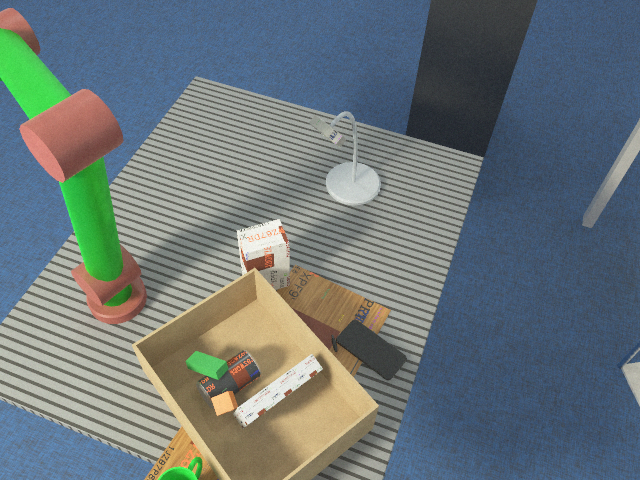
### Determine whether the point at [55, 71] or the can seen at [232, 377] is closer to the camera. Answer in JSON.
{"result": "can seen at [232, 377]"}

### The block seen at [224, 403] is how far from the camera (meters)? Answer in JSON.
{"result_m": 1.19}

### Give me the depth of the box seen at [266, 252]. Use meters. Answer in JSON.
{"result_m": 1.34}

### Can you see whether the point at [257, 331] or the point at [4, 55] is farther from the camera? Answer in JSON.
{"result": "point at [257, 331]"}

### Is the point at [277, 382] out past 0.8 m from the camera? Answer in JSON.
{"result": true}

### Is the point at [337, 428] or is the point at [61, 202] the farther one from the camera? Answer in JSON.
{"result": "point at [61, 202]"}

